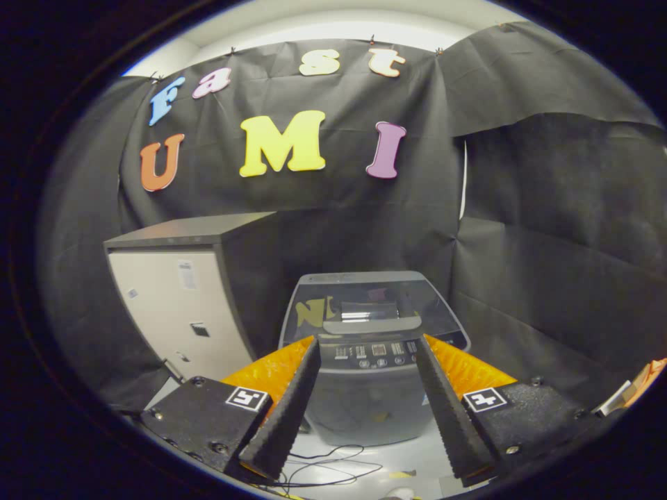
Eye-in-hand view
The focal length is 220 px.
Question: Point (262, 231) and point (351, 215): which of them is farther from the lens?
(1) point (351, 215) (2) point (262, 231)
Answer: (1) point (351, 215)

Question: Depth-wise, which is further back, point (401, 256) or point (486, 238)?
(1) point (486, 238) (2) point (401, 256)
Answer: (2) point (401, 256)

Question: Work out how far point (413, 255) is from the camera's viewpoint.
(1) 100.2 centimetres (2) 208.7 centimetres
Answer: (1) 100.2 centimetres

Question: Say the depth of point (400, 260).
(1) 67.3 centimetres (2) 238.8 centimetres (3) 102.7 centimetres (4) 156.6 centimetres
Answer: (3) 102.7 centimetres

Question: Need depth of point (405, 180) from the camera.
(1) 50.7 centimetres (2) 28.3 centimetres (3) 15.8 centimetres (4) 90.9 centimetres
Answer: (4) 90.9 centimetres

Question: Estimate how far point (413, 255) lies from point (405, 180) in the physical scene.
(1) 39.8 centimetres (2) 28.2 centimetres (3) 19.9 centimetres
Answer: (1) 39.8 centimetres

